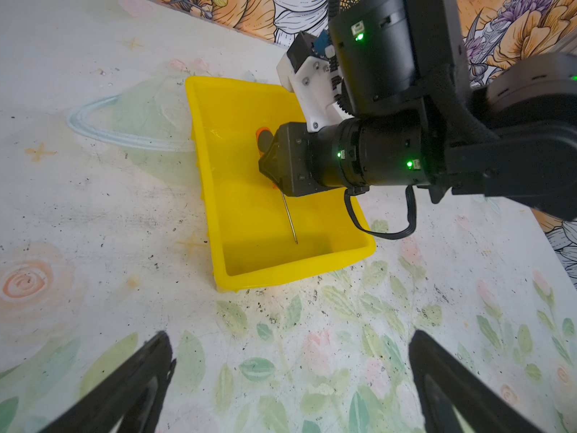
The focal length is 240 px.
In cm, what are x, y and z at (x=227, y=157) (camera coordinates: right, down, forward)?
(-8.7, -7.9, 34.4)

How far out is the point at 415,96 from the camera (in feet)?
0.482

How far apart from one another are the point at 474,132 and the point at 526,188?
4.0 centimetres

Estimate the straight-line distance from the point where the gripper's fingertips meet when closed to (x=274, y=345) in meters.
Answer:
0.191

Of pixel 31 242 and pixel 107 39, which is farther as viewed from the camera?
pixel 107 39

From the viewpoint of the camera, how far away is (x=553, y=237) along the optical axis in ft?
2.006

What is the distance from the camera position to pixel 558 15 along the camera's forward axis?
0.535 meters

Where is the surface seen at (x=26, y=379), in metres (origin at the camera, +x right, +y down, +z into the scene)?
(-0.204, 0.119, 0.197)

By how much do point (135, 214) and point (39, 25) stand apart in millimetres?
308

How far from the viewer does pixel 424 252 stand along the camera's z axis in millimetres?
408

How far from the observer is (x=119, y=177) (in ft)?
0.938

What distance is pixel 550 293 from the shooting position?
0.482 m

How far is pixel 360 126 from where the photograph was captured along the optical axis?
7.60 inches

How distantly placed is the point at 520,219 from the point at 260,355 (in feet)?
2.165

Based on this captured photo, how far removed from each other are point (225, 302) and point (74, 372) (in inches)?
5.04

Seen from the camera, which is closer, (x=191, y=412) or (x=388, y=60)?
(x=388, y=60)

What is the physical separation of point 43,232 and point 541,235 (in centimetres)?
89.5

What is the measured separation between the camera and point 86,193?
10.52 inches

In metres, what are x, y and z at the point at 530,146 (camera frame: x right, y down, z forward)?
(0.119, -0.032, 0.116)

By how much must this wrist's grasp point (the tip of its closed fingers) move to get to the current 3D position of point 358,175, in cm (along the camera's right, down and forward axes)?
(5.9, -8.1, 11.1)

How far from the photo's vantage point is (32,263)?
227 mm

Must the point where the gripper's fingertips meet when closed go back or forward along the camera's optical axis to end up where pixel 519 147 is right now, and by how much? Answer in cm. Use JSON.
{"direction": "forward", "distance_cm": 2.4}

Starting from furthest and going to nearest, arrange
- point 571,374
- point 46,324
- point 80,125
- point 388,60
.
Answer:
point 571,374 > point 80,125 > point 46,324 > point 388,60

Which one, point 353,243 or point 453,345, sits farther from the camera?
point 453,345

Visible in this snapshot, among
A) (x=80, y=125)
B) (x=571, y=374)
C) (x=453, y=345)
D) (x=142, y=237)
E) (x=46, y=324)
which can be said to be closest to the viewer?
(x=46, y=324)

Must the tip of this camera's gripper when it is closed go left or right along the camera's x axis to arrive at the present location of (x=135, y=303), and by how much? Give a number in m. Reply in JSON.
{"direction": "left", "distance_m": 0.149}

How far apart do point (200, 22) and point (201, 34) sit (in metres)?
0.033
